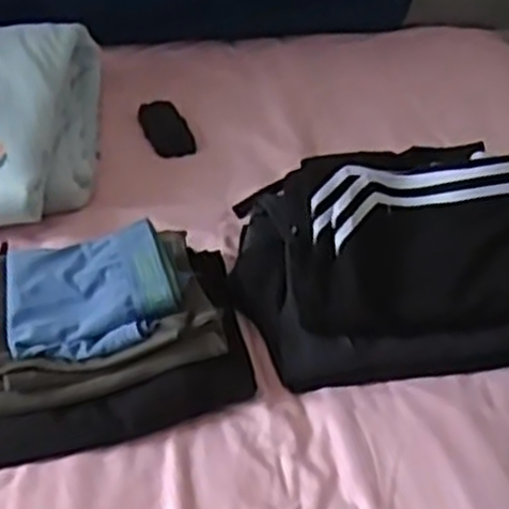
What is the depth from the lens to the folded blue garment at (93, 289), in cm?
74.8
